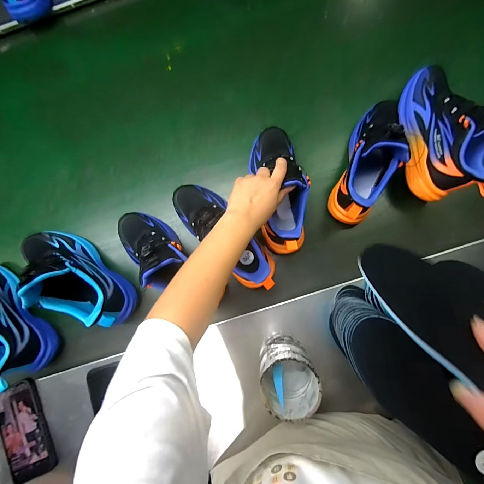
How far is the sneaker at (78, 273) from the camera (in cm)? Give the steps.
Opposite edges: (23, 256), (138, 293)
True size parallel to the image plane ≈ 21.1 cm
Size in the image = sqrt((138 - 23)^2 + (293 - 256)^2) = 121 px
Focal length ≈ 260 px
Depth = focal length * true size / size in the image = 260 * 21.1 / 121 = 45.3 cm
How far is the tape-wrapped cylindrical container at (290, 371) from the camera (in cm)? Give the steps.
Opposite edges: (290, 335), (290, 421)
True size parallel to the image plane ≈ 13.7 cm
Size in the image = 421 - 335 = 86 px
Depth = focal length * true size / size in the image = 260 * 13.7 / 86 = 41.4 cm
